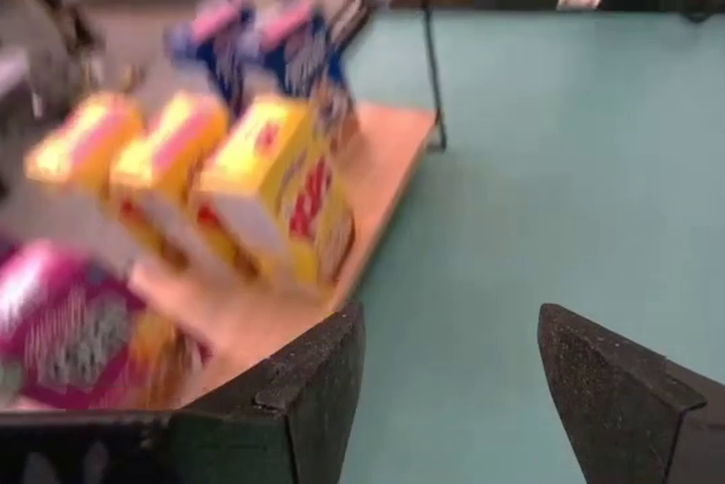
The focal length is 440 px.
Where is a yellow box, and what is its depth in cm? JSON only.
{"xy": [267, 180], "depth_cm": 23.1}
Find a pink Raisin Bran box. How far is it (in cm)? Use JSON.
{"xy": [82, 350], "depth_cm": 22.3}
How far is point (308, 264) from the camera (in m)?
0.283
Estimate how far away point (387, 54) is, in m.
0.593
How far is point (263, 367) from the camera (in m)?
0.072
